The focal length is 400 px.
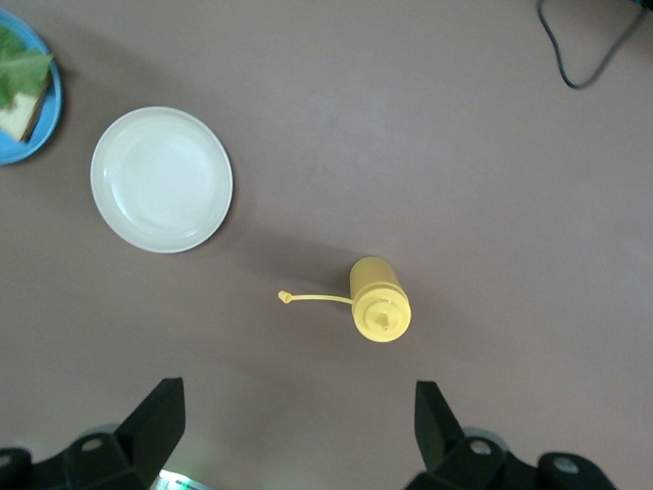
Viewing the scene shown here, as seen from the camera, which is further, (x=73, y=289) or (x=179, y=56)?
(x=73, y=289)

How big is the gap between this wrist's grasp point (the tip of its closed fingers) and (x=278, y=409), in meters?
0.511

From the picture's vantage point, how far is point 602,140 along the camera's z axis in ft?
1.771

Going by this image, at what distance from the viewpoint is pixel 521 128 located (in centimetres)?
54.0

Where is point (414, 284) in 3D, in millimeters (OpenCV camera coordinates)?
(127, 56, 585)

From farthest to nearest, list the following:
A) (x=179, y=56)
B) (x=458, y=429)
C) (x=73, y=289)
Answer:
(x=73, y=289) → (x=179, y=56) → (x=458, y=429)

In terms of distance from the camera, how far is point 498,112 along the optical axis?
1.763 ft

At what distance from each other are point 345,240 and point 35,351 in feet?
1.716

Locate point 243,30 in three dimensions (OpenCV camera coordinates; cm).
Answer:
(-11.5, -29.2, 52.8)

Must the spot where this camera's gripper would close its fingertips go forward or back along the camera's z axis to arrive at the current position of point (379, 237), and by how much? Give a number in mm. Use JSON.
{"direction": "forward", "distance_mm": 409}

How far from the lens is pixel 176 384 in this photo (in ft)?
0.470

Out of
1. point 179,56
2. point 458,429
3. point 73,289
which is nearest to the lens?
point 458,429

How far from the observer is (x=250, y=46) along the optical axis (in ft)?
1.744

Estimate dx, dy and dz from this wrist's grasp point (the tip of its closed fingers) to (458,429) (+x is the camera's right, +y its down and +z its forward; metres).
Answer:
(0.049, -0.006, -0.048)

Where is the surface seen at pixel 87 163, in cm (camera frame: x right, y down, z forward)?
(-34.9, -12.0, 56.6)

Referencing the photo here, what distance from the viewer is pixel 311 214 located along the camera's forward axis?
0.569 metres

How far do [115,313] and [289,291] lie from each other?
27.3cm

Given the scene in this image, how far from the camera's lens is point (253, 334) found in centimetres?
60.6

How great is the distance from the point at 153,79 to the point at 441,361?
0.587 meters

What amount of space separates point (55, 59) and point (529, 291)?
0.750m

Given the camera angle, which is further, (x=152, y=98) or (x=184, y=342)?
(x=184, y=342)

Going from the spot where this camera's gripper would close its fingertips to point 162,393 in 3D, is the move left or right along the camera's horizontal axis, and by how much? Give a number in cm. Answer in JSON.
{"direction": "left", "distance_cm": 4.6}

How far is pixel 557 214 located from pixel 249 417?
56.0 cm

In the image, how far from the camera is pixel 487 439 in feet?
0.353

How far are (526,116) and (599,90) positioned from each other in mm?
100

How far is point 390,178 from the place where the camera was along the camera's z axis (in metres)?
0.557

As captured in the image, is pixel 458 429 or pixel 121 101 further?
pixel 121 101
